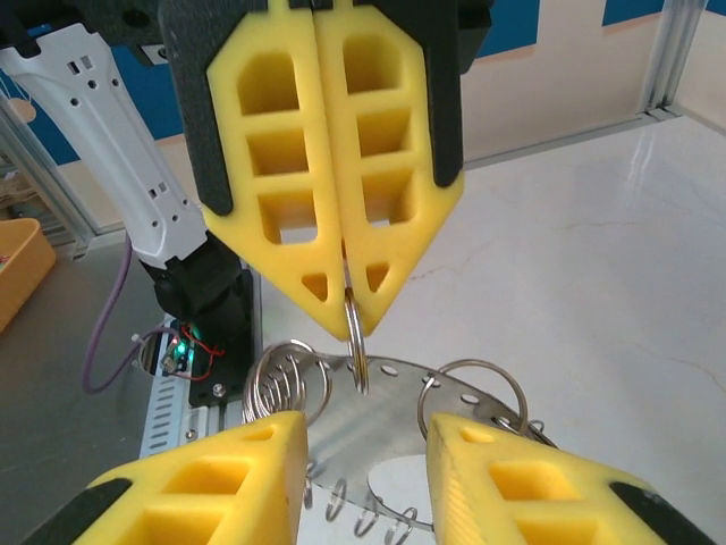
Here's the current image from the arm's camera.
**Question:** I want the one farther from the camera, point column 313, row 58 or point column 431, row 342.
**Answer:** point column 431, row 342

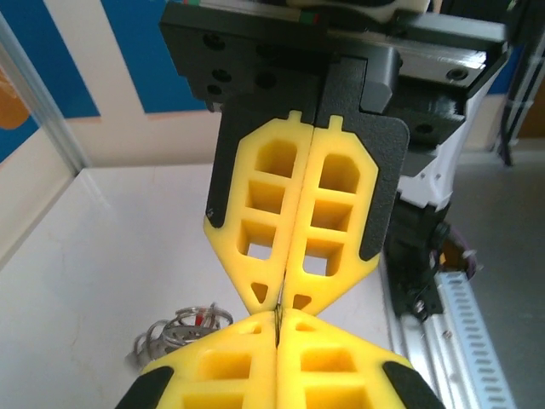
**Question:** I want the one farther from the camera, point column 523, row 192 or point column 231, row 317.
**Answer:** point column 523, row 192

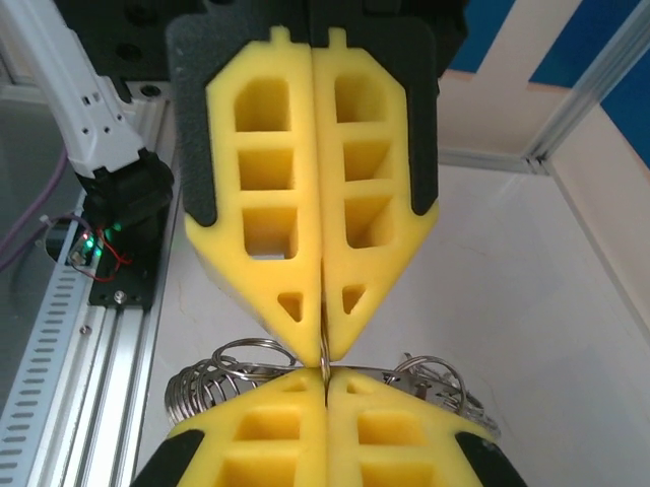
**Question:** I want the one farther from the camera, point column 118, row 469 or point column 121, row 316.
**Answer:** point column 121, row 316

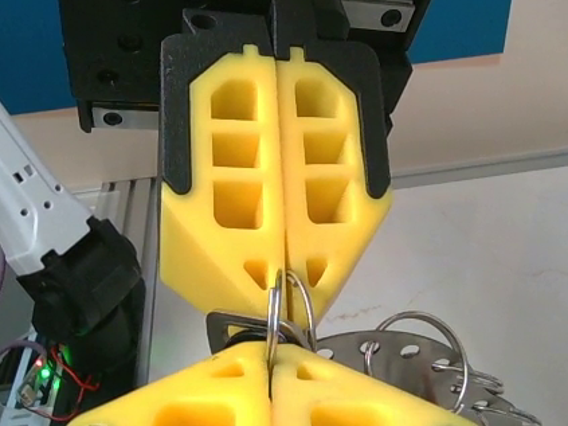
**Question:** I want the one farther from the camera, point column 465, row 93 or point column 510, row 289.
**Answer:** point column 465, row 93

